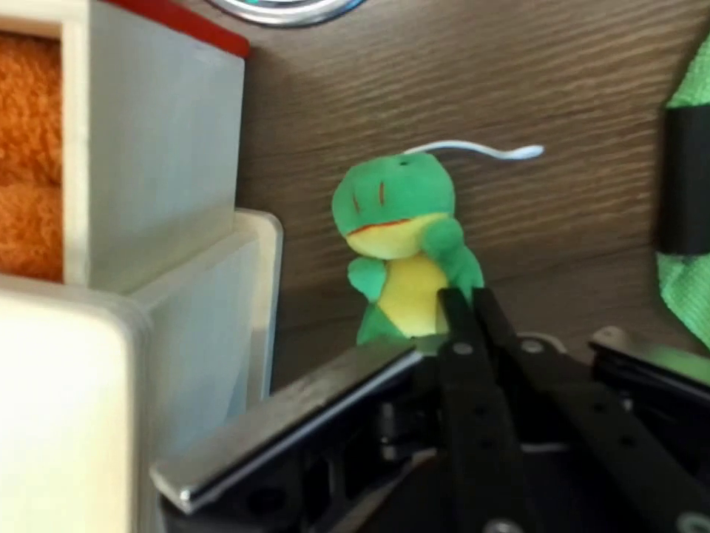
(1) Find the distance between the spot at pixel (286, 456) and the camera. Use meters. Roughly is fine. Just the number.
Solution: 0.09
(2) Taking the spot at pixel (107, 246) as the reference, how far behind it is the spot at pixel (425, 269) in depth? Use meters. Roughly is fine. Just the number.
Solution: 0.05
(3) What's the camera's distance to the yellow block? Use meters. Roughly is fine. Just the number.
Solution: No yellow block visible.
